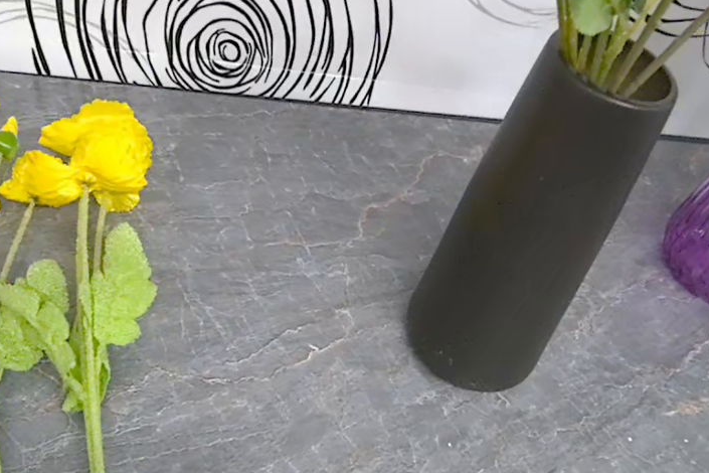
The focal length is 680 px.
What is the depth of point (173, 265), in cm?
46.5
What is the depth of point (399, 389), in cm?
44.7
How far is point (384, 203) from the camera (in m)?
0.564
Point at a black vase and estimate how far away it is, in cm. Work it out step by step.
Location: (559, 168)
Edges: (469, 181), (599, 249)
Size in the image = √((599 − 469)² + (249 − 181)²) = 147 px
True size ≈ 8.1 cm
Depth = focal length × true size ÷ size in the image = 680 × 8.1 ÷ 147 = 37.5 cm
